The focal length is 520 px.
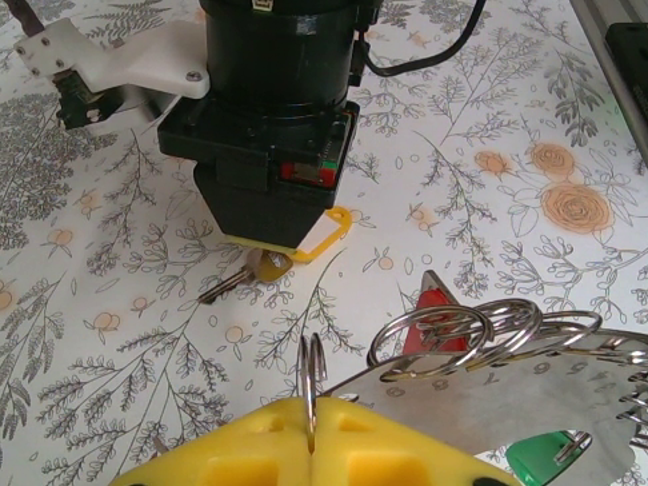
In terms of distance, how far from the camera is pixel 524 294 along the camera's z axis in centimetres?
27.4

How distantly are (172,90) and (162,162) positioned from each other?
0.519 ft

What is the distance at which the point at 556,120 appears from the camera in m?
0.358

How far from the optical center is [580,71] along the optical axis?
39.2cm

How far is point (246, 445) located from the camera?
74 millimetres

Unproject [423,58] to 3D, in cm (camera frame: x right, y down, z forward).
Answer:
(7.7, -14.3, 40.2)

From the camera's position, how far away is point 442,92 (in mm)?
378

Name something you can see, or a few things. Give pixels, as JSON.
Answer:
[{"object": "flat silvery plate", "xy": [536, 399]}, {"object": "keyring", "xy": [310, 373]}]

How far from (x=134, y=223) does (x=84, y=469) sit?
13.8cm

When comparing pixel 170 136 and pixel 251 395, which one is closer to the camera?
pixel 170 136

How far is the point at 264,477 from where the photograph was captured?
0.238 ft

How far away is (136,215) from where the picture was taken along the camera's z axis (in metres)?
0.308

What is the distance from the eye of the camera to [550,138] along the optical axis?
34.8 centimetres

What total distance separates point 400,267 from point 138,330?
142 mm

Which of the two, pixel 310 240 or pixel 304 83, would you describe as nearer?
pixel 304 83

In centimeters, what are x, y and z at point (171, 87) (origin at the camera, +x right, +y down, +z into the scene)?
(-5.6, -5.7, 18.6)

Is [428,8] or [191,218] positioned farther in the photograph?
[428,8]

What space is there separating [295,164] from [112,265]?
6.01 inches
